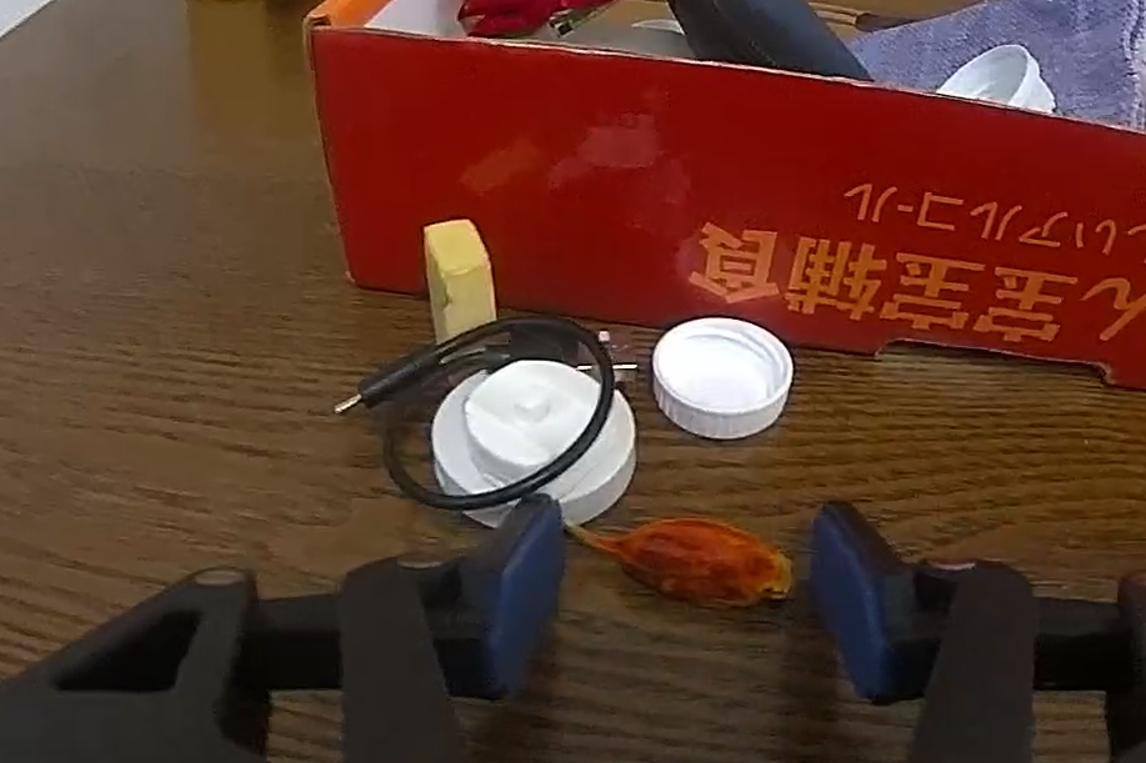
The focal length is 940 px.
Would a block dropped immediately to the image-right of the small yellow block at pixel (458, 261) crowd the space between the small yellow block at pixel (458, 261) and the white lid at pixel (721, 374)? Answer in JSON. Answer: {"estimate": "yes"}
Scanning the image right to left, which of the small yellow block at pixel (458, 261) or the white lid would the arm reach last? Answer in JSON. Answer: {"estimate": "the small yellow block"}
